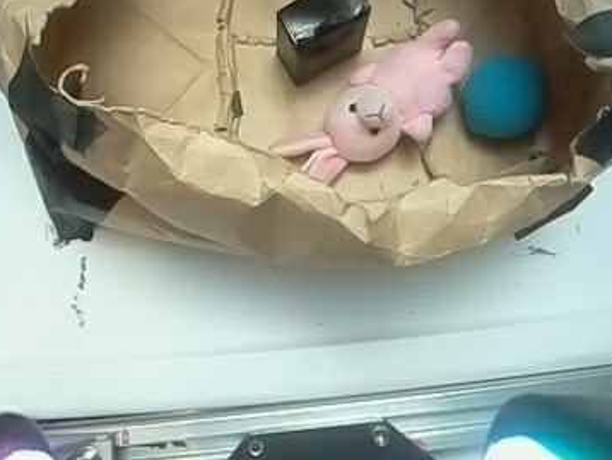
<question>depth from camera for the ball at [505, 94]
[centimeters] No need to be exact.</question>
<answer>roughly 27 cm</answer>
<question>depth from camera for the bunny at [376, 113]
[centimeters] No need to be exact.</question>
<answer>roughly 26 cm</answer>
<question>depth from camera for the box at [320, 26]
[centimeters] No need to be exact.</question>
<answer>roughly 26 cm</answer>
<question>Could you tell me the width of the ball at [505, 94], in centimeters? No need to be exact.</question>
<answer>roughly 4 cm</answer>
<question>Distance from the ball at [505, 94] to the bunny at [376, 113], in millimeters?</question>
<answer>roughly 63 mm</answer>
